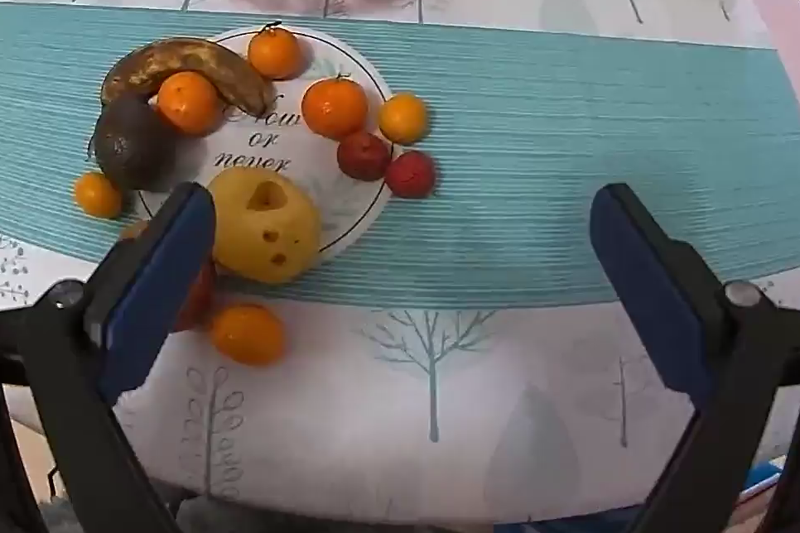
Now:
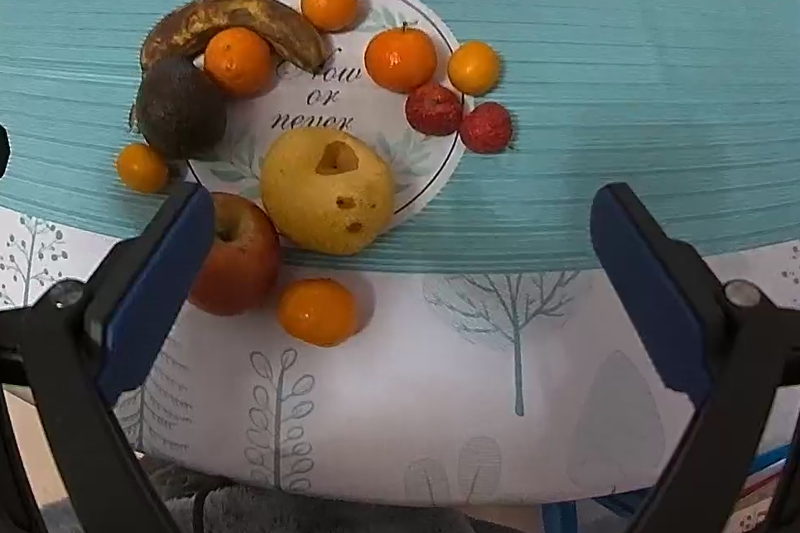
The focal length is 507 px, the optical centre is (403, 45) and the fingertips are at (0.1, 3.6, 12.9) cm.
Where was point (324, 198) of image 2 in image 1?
[253, 231]
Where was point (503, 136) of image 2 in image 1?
[427, 183]
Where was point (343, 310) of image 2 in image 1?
[271, 335]
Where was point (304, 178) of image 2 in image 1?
[236, 212]
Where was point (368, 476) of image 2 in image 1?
[293, 489]
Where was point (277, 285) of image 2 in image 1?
[212, 308]
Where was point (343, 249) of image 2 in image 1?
[271, 279]
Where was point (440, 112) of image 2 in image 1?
[367, 158]
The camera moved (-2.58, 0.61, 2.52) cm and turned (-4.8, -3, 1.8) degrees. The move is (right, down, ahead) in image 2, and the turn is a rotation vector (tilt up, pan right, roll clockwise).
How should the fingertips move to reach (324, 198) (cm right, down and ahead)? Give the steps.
Match in image 1: (253, 231)
Lens distortion: too large to triangulate
Estimated depth: about 23.4 cm
Right of the camera: about -3.8 cm
Down from the camera: about 7.4 cm
From the fingertips = (right, down, depth) - fingertips = (-3.8, 7.4, 23.4) - (0.1, 3.6, 12.9) = (-3.9, 3.8, 10.5) cm
Between the fingers? no
